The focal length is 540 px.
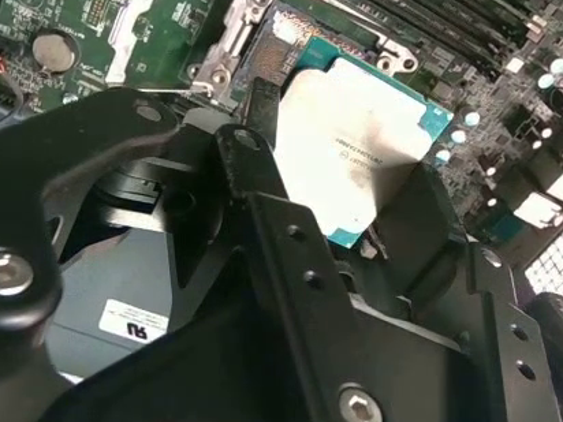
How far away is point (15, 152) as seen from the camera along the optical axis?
81mm

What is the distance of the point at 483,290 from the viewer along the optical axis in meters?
0.105

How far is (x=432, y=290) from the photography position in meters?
0.122

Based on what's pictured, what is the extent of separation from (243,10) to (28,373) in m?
0.218

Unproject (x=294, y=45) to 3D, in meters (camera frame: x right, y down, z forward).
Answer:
(0.007, -0.083, 0.265)

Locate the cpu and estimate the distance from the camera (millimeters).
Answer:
(353, 157), 146 millimeters

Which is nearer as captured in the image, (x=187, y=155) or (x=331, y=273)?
(x=331, y=273)

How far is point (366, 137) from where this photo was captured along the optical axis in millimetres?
143

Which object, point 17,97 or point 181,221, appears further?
point 17,97

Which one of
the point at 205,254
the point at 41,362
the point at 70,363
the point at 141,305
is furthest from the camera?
the point at 141,305

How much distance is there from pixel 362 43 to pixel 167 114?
0.600 ft

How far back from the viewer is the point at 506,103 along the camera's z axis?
28.6 centimetres

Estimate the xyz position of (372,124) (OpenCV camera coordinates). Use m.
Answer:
(0.024, -0.023, 0.141)

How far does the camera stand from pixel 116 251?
0.252 meters

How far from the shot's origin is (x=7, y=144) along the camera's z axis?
8.1 centimetres

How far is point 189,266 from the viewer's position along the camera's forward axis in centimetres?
10.5

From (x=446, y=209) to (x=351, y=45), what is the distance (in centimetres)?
15.7

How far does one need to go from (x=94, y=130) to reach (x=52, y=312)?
0.038m
